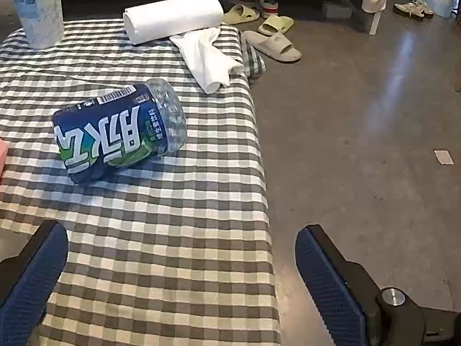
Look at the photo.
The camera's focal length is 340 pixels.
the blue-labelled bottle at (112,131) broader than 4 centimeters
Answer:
yes
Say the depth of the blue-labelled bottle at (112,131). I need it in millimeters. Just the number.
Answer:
270
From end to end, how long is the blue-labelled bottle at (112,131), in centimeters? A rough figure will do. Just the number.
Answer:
11
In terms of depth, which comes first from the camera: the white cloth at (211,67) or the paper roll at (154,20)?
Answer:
white cloth
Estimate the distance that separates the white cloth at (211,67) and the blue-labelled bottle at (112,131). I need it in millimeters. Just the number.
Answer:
167
